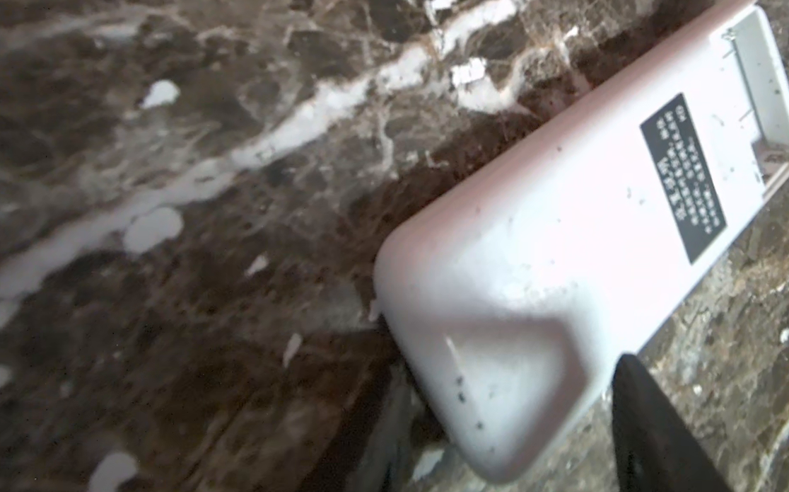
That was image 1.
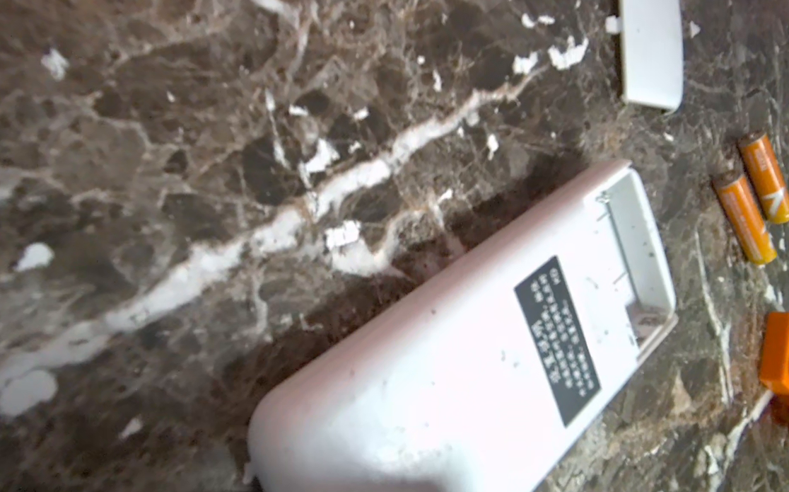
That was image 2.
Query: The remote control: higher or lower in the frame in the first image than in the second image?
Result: Higher.
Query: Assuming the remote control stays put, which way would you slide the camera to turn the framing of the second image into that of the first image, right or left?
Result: Left.
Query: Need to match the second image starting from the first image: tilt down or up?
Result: Up.
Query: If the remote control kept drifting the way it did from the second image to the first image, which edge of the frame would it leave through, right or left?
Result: Right.
